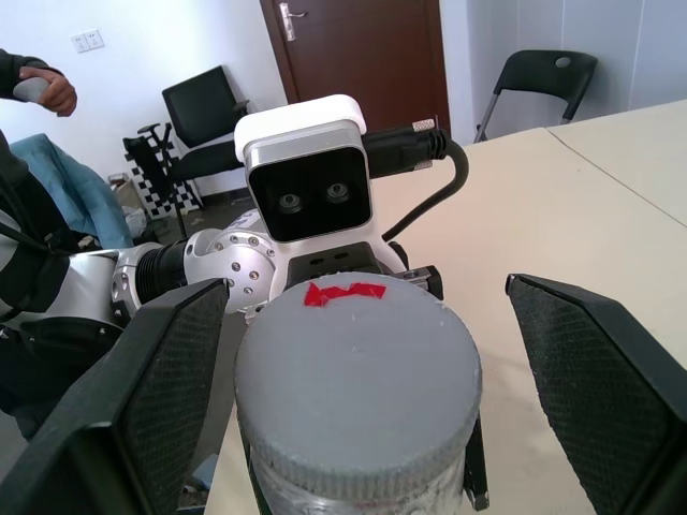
<question>More than 6 inches between the camera and the surface at (62, 258)?
(A) No
(B) Yes</question>
<answer>B</answer>
<question>Need depth of the grey ribbed lid near (361, 359) from the camera.
(A) 3 inches
(B) 2 inches</question>
<answer>A</answer>
<question>Say the depth of the surface at (530, 298).
(A) 2 inches
(B) 8 inches
(C) 4 inches</question>
<answer>C</answer>
<question>The surface at (561, 337) is how far from the camera?
(A) 6 inches
(B) 1 inch
(C) 3 inches
(D) 2 inches</question>
<answer>C</answer>
<question>how far away is the surface at (62, 258) from the grey ribbed lid near (361, 359)
(A) 6 inches
(B) 2 inches
(C) 11 inches
(D) 3 inches</question>
<answer>C</answer>
<question>Report the point-to-point distance between the surface at (117, 264) and the surface at (530, 298).
(A) 11 inches
(B) 23 inches</question>
<answer>A</answer>
<question>Tell me: the surface at (73, 338) or the surface at (217, 298), which is nearer the camera?
(A) the surface at (217, 298)
(B) the surface at (73, 338)</question>
<answer>A</answer>
